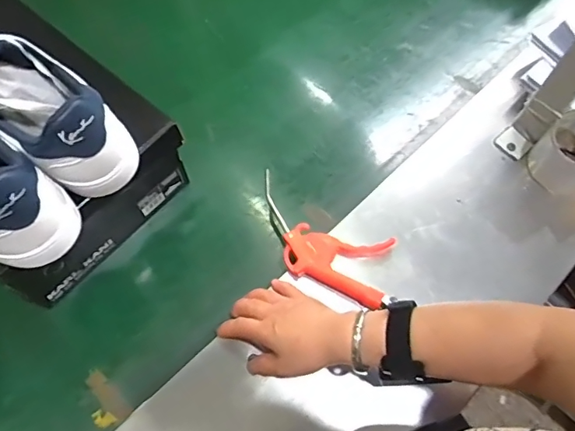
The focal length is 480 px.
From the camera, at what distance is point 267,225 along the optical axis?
0.60 meters

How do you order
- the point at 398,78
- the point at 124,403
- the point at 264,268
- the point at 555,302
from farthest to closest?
1. the point at 555,302
2. the point at 398,78
3. the point at 264,268
4. the point at 124,403

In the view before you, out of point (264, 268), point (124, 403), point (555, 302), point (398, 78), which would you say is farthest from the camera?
point (555, 302)

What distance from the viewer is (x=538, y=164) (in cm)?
58.9

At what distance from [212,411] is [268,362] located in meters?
0.08

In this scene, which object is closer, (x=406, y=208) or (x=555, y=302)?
(x=406, y=208)

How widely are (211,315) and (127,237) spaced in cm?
14.3

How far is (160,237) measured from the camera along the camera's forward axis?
60.2 cm

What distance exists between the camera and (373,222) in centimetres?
59.5

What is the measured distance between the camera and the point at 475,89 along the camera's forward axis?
0.69 meters

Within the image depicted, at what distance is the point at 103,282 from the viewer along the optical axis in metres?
0.57

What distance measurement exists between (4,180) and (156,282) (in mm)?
236

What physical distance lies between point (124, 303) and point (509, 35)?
704 millimetres

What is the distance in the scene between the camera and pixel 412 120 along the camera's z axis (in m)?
0.67

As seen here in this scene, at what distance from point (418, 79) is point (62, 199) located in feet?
1.68

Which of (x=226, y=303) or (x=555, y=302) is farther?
(x=555, y=302)

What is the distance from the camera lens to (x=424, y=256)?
562mm

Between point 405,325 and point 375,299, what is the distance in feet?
0.39

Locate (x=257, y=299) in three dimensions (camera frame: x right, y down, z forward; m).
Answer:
(-0.031, 0.090, 0.512)

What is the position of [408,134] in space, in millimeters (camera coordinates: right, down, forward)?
(171, -114, 663)

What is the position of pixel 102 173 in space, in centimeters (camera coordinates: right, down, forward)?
(-17.2, -3.9, 45.0)

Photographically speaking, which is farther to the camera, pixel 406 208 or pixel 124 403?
pixel 406 208

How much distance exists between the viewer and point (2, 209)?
38.0 centimetres
